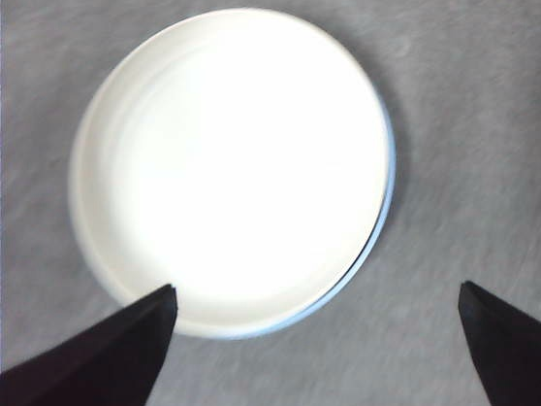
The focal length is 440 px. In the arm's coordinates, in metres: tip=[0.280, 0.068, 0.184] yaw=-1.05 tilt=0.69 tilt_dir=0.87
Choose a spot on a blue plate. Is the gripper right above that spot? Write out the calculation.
Blue plate: at (384, 215)
Spot straight below the gripper: (386, 305)
Gap right in the picture: about 0.003 m
Gap up in the picture: about 0.052 m
Picture right, in the arm's axes = (cos(yaw), sin(yaw)) = (cos(-1.05), sin(-1.05)) = (0.498, -0.867)
Picture up, in the arm's axes = (-sin(yaw), cos(yaw)) = (0.867, 0.498)
Move = gap right * picture right + gap up * picture up = 0.003 * (0.498, -0.867) + 0.052 * (0.867, 0.498) = (0.047, 0.023) m
Goal = tip + move = (0.280, 0.068) + (0.047, 0.023) = (0.327, 0.091) m
Length of the move = sqrt(0.047^2 + 0.023^2) = 0.052 m
Lined up (within 0.02 m)? 0.052 >= 0.02, so no
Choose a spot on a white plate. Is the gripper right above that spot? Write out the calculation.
White plate: at (234, 163)
Spot straight below the gripper: (386, 305)
Gap right in the picture: about -0.104 m
Gap up in the picture: about 0.096 m
Picture right, in the arm's axes = (cos(yaw), sin(yaw)) = (cos(-1.05), sin(-1.05)) = (0.498, -0.867)
Picture up, in the arm's axes = (-sin(yaw), cos(yaw)) = (0.867, 0.498)
Move = gap right * picture right + gap up * picture up = -0.104 * (0.498, -0.867) + 0.096 * (0.867, 0.498) = (0.031, 0.138) m
Goal = tip + move = (0.280, 0.068) + (0.031, 0.138) = (0.311, 0.206) m
Length of the move = sqrt(0.031^2 + 0.138^2) = 0.141 m
Lined up (within 0.02 m)? 0.141 >= 0.02, so no
